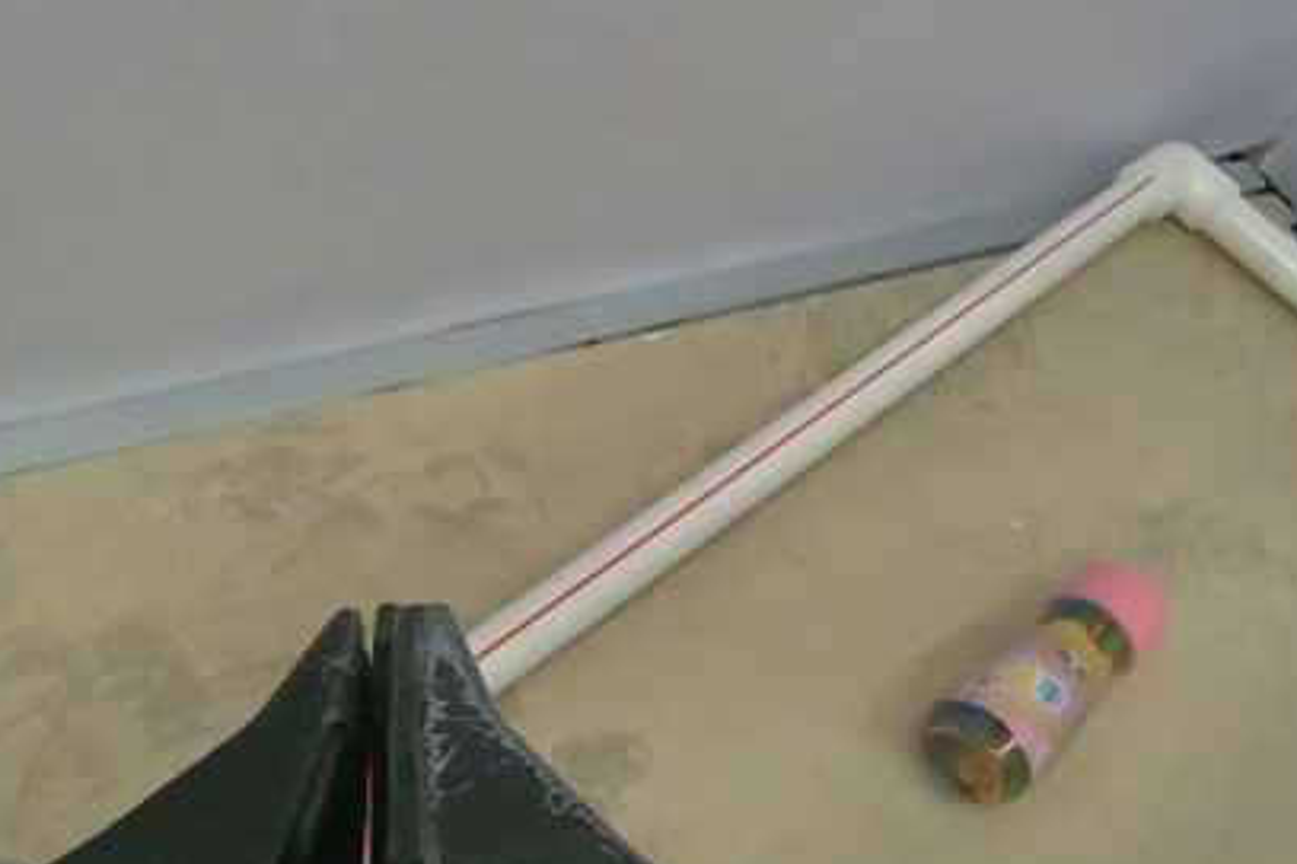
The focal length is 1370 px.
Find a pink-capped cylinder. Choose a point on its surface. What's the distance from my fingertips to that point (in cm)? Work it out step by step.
Where the fingertips would meet: at (397, 641), depth: about 14.8 cm
Pink-capped cylinder: at (999, 731), depth: about 51.2 cm
Forward = object depth - fingertip depth = 51.2 - 14.8 = 36.4 cm
Right of the fingertips: about 20.6 cm
Down from the fingertips: about 9.6 cm
Distance = sqrt(forward^2 + right^2 + down^2) = sqrt(36.4^2 + 20.6^2 + 9.6^2) = 42.9 cm
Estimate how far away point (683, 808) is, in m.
0.518
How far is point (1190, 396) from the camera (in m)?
0.681
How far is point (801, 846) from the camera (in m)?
0.517
